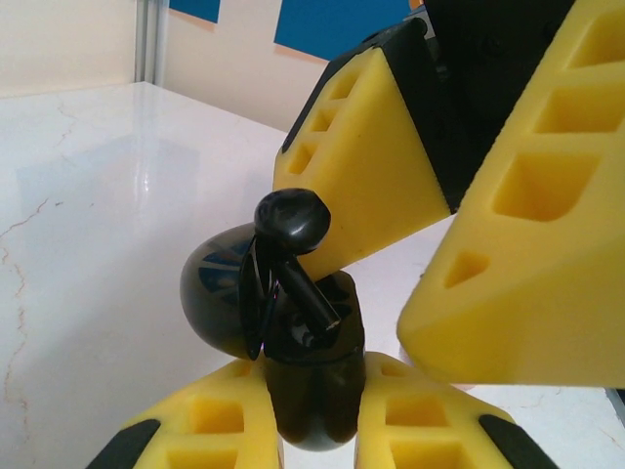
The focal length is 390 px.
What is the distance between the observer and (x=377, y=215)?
0.110 meters

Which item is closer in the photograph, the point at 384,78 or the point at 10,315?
the point at 384,78

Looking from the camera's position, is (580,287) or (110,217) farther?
(110,217)

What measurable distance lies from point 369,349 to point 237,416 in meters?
0.222

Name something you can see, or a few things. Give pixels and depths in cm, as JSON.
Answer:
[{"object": "table", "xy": [88, 195], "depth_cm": 34.5}, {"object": "black case", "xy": [314, 376], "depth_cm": 6.9}, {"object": "lid", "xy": [217, 293], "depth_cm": 7.5}, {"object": "black earbud", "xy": [291, 217], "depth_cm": 7.9}]

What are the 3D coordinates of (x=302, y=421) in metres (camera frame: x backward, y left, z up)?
(-0.074, 0.002, -0.036)

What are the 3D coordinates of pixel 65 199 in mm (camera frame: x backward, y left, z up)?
(-331, 215, 30)

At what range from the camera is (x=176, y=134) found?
0.528 m

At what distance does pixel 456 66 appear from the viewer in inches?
4.44

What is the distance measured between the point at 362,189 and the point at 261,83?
665 mm

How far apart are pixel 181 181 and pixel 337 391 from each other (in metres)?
0.385

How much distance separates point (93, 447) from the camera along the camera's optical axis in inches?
6.89

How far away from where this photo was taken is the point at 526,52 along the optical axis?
94mm

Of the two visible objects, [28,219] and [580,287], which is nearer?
[580,287]

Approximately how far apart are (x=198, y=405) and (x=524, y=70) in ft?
0.358

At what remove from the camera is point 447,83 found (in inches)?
4.52

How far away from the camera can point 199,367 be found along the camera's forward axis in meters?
0.226

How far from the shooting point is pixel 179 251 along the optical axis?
314mm
